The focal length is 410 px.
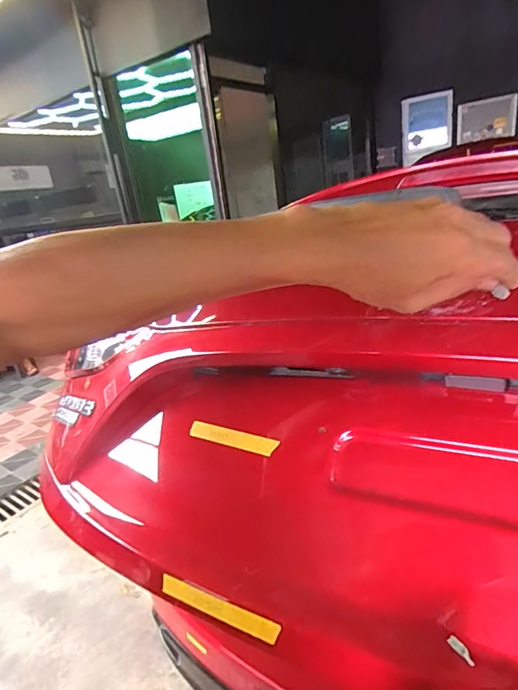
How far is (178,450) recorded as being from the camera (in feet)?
1.62

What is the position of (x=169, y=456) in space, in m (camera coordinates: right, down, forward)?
(-0.108, 0.135, 0.494)

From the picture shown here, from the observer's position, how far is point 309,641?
34.5 cm

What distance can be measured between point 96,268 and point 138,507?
0.35 meters

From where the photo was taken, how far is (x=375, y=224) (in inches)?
10.66

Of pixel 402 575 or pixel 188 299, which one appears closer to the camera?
pixel 188 299

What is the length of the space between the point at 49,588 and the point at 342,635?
1920mm

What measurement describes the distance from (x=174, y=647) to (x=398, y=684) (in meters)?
0.87

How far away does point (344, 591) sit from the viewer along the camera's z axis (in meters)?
0.36

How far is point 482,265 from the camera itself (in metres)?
0.26

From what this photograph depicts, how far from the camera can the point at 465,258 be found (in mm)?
254

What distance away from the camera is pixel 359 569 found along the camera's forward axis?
36.4 cm

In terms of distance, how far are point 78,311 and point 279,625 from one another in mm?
313

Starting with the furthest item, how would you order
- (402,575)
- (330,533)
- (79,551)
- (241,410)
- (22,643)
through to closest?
(79,551)
(22,643)
(241,410)
(330,533)
(402,575)

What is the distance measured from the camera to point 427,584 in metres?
0.34

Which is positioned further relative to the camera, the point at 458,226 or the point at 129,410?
the point at 129,410

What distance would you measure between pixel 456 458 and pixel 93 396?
47.4cm

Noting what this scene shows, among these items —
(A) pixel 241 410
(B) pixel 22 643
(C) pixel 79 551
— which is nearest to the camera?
(A) pixel 241 410

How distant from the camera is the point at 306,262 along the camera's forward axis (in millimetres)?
266

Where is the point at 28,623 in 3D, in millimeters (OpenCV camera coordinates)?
(-919, 1111, 1628)

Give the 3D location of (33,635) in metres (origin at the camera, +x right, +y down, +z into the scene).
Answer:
(-0.872, 1.124, 1.579)

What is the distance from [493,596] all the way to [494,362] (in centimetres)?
18.4
